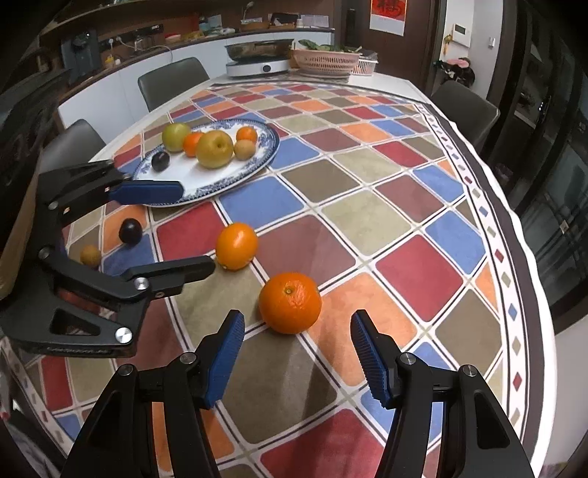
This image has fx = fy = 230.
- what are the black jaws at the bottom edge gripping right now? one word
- nothing
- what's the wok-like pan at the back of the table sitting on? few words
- a white and silver cooker
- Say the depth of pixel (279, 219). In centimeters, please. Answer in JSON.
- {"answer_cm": 20.8}
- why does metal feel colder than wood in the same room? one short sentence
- Metal conducts heat away from your skin faster than wood does.
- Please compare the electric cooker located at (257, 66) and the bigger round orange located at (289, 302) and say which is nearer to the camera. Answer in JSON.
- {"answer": "bigger round orange"}
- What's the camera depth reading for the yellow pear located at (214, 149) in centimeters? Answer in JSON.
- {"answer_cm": 22.7}
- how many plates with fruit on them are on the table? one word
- one
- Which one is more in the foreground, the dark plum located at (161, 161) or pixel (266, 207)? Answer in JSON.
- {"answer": "pixel (266, 207)"}
